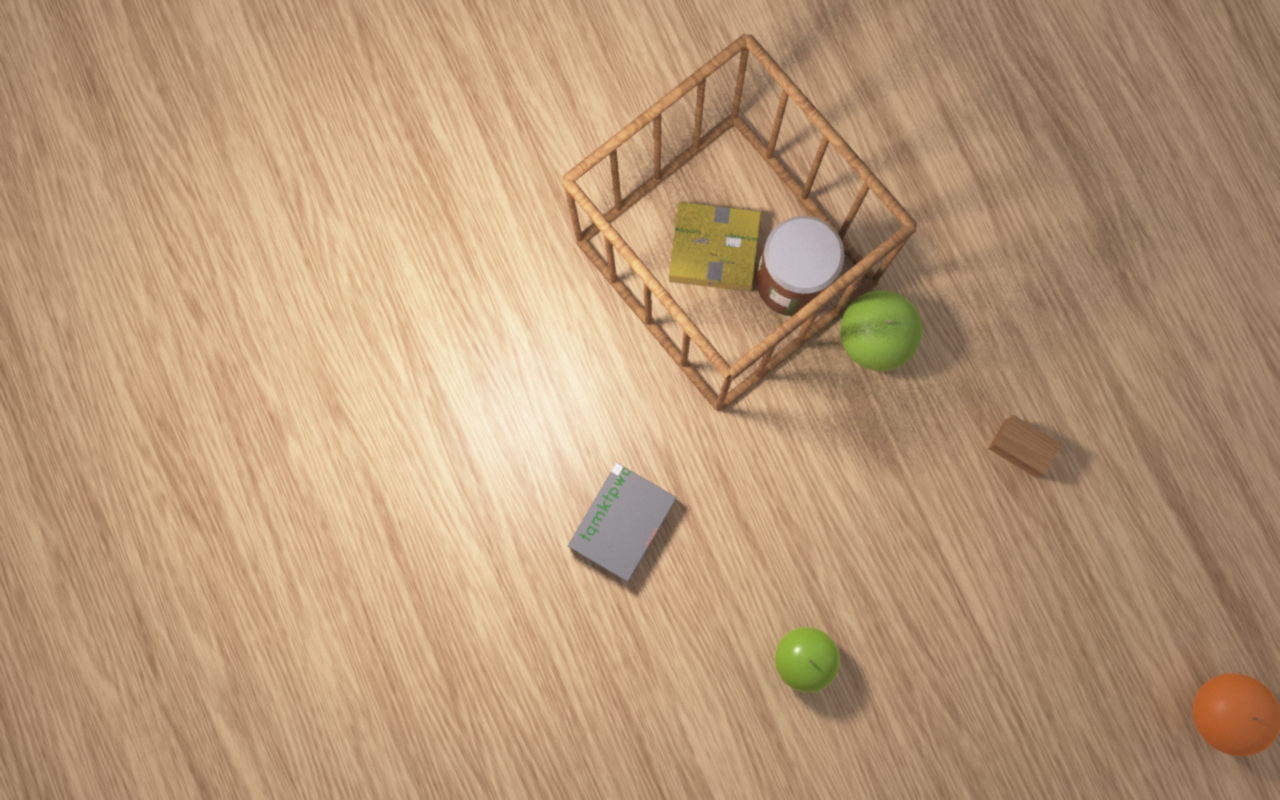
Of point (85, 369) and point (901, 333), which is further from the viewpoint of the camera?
point (85, 369)

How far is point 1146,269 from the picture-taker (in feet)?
4.24

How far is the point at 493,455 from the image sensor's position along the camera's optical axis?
127.4 centimetres

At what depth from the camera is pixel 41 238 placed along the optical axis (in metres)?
1.31

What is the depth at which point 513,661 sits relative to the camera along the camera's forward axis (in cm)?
124.5

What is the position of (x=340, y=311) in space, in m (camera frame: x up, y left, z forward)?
(0.089, 0.302, 1.297)

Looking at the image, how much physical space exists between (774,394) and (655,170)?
251 mm

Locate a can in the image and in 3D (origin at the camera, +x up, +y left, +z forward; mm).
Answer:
(798,263), at (126, -146, 1185)

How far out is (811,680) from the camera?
1.19 m

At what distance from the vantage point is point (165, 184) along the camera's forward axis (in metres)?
1.32

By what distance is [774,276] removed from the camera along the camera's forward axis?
46.68 inches

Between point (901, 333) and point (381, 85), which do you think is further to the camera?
point (381, 85)

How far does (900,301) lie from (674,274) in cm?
22.1

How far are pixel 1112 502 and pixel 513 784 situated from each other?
0.64 metres

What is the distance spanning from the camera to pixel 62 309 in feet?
4.27

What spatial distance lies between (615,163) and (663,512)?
0.33 metres

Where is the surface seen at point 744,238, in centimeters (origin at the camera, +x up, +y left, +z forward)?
(16.0, -10.3, 127.4)
